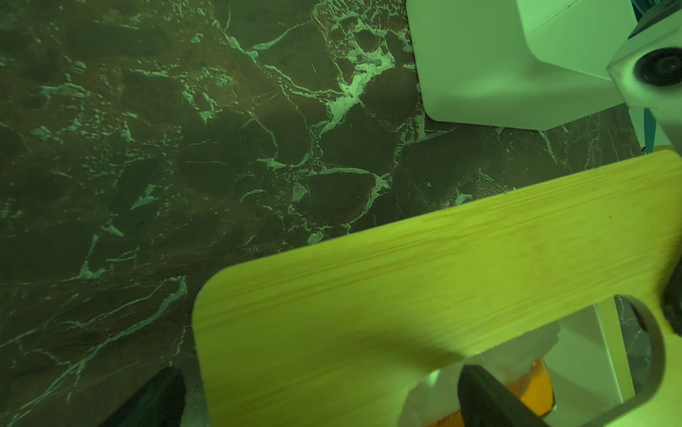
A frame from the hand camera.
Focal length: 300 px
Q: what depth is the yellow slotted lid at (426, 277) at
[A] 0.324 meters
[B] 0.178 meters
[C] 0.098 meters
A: [C]
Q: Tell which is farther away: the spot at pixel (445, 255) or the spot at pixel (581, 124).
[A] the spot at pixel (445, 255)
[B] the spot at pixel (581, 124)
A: [B]
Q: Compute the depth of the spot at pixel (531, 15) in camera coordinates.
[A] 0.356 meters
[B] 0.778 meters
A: [A]
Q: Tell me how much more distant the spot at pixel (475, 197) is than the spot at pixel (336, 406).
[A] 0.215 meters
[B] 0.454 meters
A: [A]
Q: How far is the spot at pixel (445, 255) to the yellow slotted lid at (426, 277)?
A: 0.009 meters
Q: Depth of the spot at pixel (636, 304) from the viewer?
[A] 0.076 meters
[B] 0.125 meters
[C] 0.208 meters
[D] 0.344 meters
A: [B]
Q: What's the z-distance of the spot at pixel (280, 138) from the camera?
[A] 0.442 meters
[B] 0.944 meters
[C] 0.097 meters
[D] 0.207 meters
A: [D]
